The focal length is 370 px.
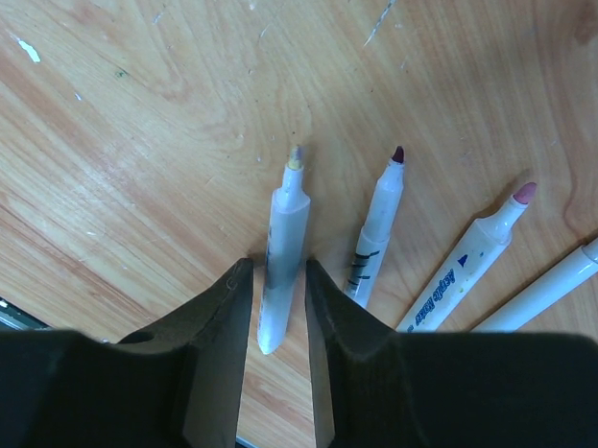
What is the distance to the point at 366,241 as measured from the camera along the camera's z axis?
126mm

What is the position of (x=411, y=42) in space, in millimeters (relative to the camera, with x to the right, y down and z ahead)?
(27, -44, 90)

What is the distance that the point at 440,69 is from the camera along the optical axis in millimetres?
94

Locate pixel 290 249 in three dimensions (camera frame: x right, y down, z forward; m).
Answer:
(-0.003, 0.009, 0.133)

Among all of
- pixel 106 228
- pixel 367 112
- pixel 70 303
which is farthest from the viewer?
pixel 70 303

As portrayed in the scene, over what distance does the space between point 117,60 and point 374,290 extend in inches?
4.79

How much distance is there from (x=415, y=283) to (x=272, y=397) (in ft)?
0.462

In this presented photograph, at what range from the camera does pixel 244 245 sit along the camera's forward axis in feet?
0.477

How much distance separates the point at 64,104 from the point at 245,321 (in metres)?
0.088

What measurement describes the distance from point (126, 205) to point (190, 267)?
0.037m

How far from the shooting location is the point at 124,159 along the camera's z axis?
12.4 cm

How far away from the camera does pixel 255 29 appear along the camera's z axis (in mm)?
92

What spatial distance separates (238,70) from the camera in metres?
0.099

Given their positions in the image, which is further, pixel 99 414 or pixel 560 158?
pixel 560 158

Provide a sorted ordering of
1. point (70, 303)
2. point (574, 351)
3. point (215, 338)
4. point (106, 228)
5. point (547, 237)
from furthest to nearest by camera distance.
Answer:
1. point (70, 303)
2. point (106, 228)
3. point (547, 237)
4. point (215, 338)
5. point (574, 351)

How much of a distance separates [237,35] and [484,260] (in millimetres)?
101

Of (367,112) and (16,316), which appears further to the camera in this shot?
(16,316)

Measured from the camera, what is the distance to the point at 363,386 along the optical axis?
0.154 feet

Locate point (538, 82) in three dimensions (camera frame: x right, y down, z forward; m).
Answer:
(0.060, -0.036, 0.093)

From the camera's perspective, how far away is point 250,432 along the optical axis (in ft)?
0.946

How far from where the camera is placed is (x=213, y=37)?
0.094 metres

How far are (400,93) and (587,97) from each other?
0.153ft
